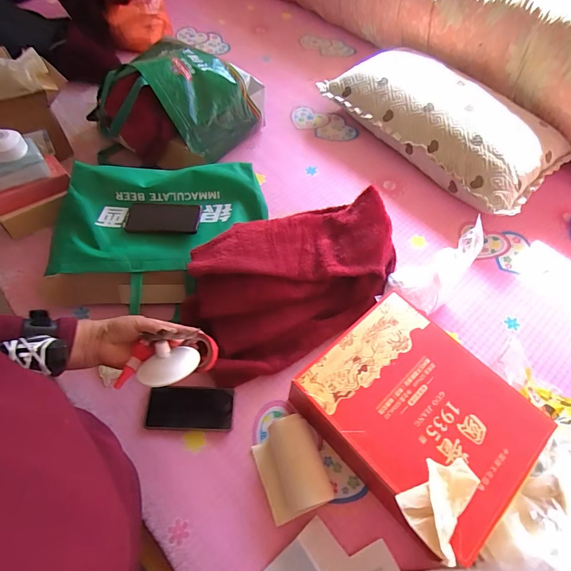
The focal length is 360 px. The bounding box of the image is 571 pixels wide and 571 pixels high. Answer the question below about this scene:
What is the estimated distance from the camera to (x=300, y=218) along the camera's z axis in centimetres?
79.5

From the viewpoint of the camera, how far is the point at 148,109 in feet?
3.122

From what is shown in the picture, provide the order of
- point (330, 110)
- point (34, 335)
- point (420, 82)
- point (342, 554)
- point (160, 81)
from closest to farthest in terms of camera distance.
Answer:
point (34, 335), point (342, 554), point (160, 81), point (420, 82), point (330, 110)

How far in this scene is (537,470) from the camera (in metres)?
0.603

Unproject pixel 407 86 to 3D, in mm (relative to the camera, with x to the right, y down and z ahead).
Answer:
(358, -584, 1061)

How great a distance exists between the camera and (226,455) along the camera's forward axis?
0.664 m

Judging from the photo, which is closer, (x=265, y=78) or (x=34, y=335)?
(x=34, y=335)

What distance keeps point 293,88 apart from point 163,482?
119.8cm

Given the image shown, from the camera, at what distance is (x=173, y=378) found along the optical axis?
0.459m

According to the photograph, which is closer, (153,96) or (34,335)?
(34,335)

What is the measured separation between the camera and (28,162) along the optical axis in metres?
0.822

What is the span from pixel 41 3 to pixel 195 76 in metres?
1.272

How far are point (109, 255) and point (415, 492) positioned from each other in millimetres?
715

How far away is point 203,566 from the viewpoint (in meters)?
0.576

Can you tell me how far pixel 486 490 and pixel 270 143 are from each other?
1015 millimetres

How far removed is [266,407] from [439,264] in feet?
1.507

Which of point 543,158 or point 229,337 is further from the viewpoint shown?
point 543,158

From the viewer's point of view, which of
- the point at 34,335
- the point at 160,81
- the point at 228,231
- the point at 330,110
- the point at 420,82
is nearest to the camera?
the point at 34,335

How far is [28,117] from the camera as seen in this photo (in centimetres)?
94.1

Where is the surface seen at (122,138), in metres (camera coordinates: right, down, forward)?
(-0.462, -0.414, 1.020)

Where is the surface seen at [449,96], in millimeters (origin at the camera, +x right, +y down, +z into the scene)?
(463, -533, 1016)

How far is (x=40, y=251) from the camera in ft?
2.904

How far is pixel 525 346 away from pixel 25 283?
3.784ft
